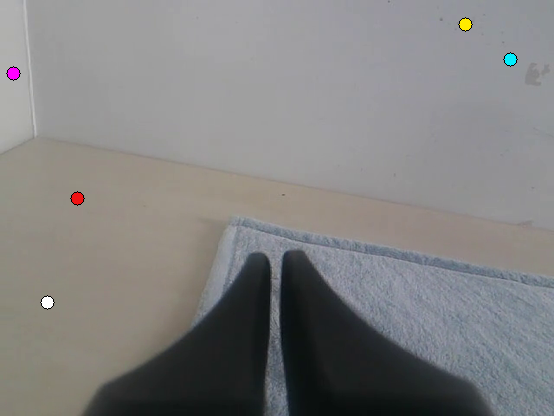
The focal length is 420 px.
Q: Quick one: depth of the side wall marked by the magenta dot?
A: Depth: 25.1 inches.
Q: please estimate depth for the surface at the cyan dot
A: Around 22.9 inches.
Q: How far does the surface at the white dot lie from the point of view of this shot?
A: The surface at the white dot sits about 15.1 inches away.
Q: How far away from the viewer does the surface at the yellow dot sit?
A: That's 22.4 inches.
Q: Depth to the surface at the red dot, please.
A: The depth is 22.0 inches.
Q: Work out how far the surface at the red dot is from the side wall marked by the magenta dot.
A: I get 9.4 inches.
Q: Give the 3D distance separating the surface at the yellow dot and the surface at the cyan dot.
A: Roughly 3.1 inches in a straight line.
